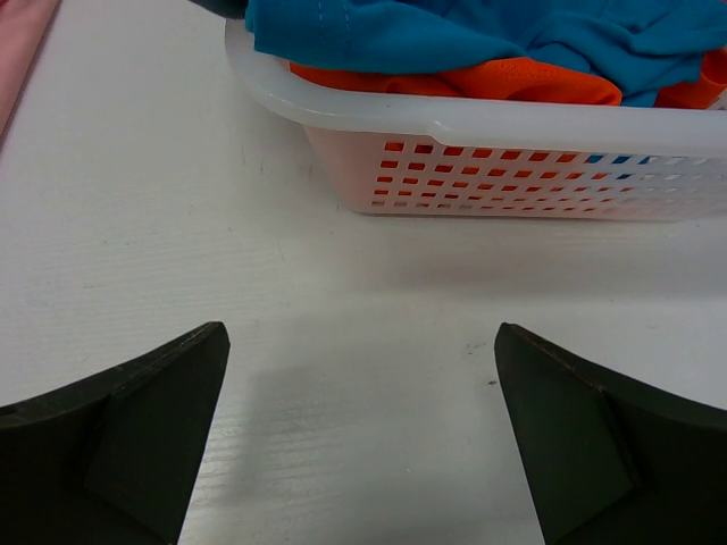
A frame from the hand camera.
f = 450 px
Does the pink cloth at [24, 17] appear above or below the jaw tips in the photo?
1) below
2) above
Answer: 2
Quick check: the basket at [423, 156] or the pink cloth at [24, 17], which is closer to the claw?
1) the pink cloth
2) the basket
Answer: 2
